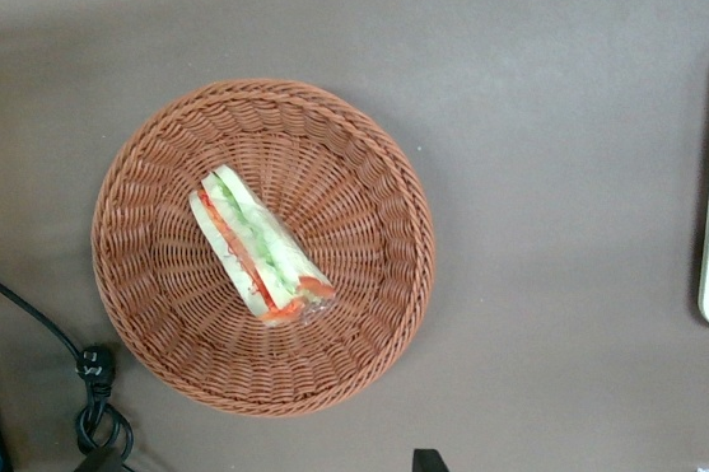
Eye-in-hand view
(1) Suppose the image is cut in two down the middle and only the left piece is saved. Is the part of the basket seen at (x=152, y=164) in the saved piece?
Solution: yes
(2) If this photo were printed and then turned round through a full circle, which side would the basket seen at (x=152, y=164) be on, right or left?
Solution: left
